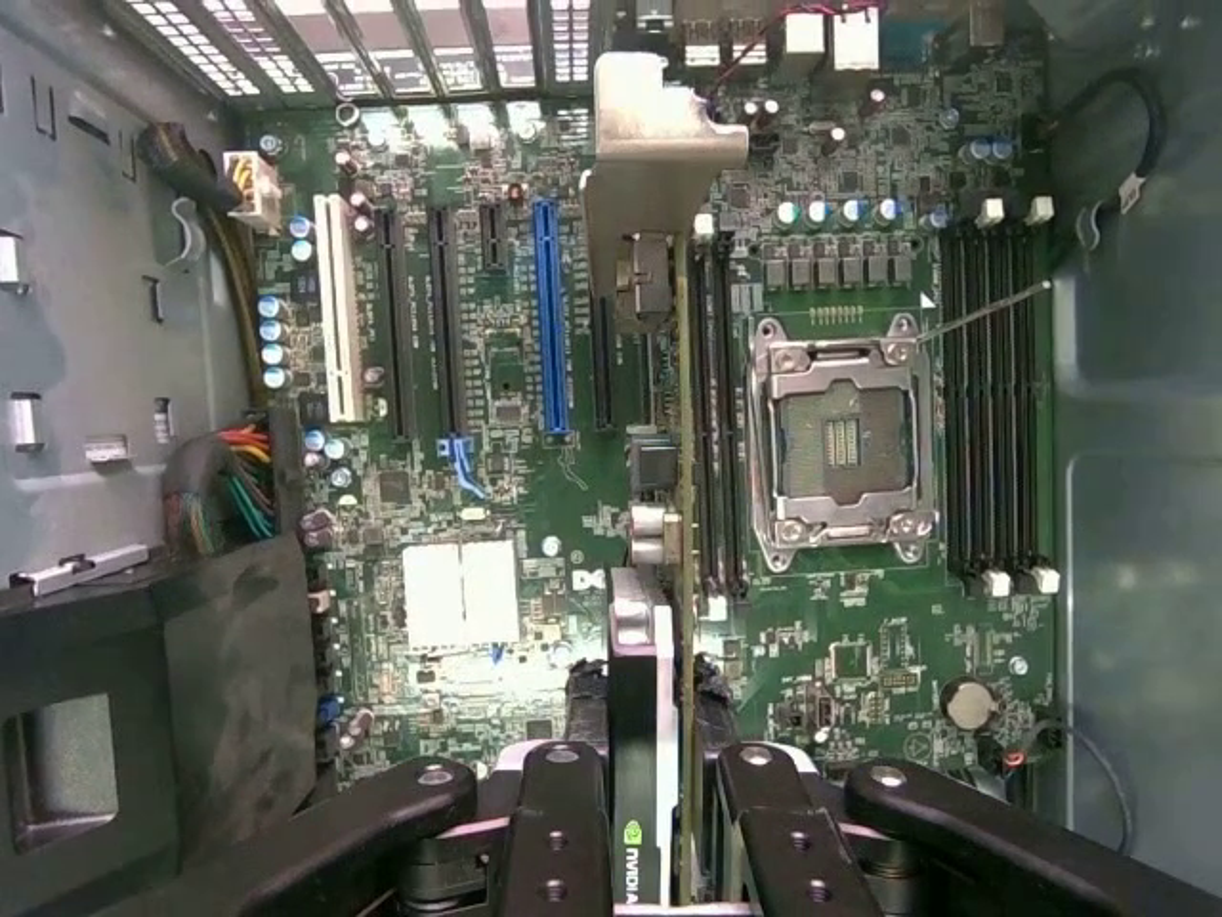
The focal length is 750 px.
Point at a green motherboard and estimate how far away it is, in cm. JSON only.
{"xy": [863, 629], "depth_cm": 31.5}
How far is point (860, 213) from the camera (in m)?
0.297
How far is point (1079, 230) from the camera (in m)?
0.289
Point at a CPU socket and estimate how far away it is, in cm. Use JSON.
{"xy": [837, 409], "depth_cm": 30.5}
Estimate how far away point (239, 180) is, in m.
0.266
